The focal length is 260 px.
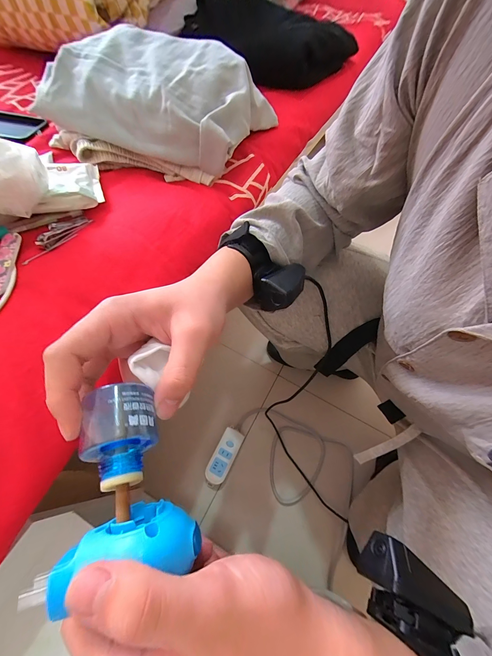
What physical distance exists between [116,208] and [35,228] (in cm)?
10.2

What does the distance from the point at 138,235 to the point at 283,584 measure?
1.134ft

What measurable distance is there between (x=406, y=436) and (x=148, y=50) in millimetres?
696

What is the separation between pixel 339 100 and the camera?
0.665m

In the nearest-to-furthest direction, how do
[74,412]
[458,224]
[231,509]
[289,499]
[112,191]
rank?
[74,412]
[458,224]
[112,191]
[289,499]
[231,509]

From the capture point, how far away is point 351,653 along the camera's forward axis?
0.127m

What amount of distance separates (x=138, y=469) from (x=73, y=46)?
0.571 meters

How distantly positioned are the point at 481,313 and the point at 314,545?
2.059 feet

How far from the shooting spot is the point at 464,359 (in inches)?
8.02

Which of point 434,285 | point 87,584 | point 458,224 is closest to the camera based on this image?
point 87,584

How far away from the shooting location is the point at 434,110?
190 mm

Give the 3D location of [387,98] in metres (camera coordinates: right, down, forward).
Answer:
(0.113, -0.184, 0.209)

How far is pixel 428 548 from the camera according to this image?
0.931 ft

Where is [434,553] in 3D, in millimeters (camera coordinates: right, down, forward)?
(198, 237, 274)

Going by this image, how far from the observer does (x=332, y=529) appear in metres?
0.584

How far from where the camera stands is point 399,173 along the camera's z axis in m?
0.247

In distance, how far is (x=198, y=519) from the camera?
59.0 cm

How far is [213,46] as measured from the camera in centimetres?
41.0

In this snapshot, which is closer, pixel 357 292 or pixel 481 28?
pixel 481 28

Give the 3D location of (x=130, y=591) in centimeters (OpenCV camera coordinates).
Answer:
(-4.7, 10.8, 10.7)

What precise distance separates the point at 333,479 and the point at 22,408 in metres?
0.658

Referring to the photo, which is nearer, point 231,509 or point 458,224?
point 458,224

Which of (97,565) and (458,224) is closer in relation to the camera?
(97,565)
